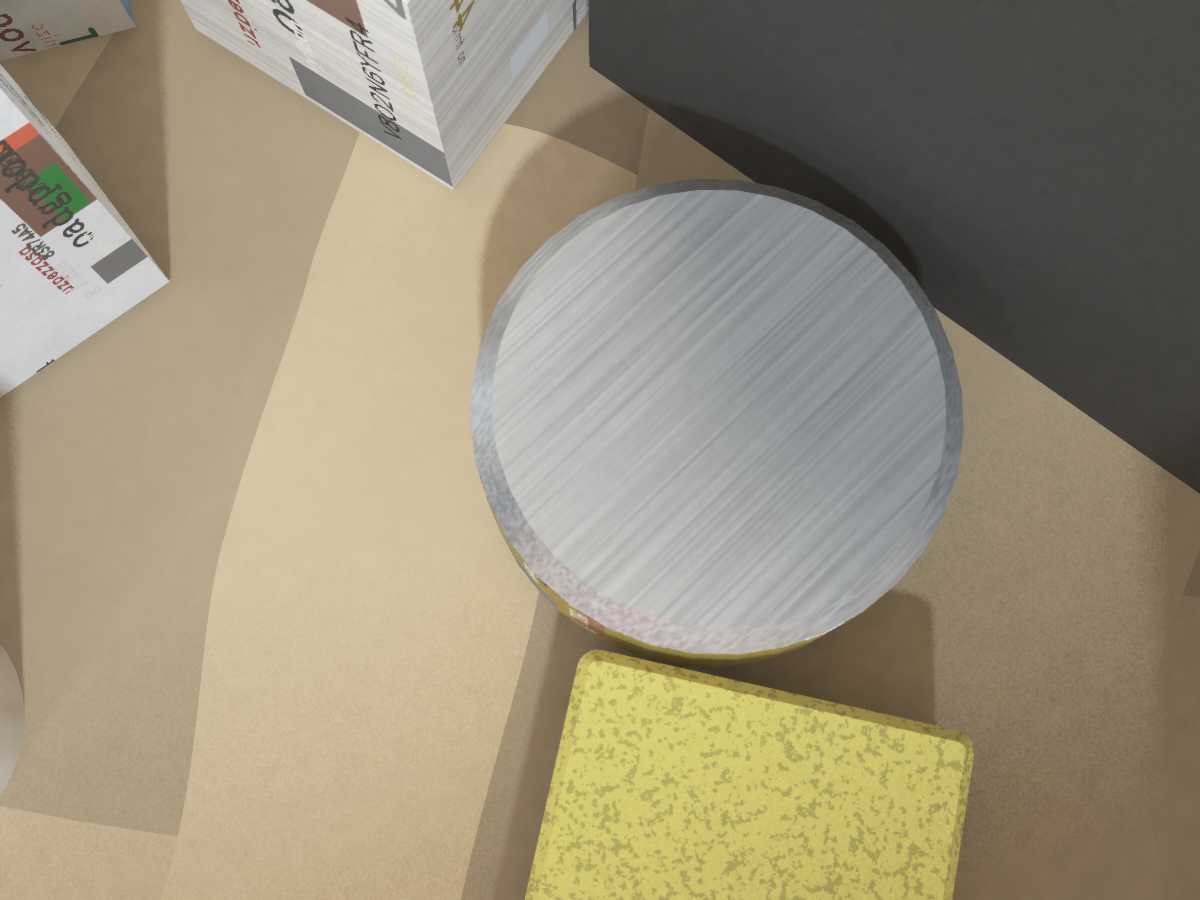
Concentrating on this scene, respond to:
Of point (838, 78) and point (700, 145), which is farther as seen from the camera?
point (700, 145)

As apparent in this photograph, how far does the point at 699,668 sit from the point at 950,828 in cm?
5.4

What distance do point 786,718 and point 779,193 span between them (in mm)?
91

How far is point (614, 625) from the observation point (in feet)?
0.702

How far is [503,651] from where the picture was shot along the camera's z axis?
0.244m

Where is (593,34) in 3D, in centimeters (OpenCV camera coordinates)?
(-0.1, -8.3, 26.1)

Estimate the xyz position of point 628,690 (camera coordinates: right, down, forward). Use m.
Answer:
(0.005, 0.040, 0.217)

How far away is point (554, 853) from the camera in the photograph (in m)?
0.211

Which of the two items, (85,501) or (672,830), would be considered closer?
(672,830)

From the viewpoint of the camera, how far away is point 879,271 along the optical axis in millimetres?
225

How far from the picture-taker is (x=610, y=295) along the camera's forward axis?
0.224m

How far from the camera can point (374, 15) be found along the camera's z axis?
21.2 cm

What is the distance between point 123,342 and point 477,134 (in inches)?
3.22

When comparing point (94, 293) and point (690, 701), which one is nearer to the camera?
point (690, 701)

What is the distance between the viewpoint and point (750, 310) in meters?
0.224

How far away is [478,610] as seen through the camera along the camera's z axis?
24.6 centimetres

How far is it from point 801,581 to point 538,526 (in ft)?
0.145
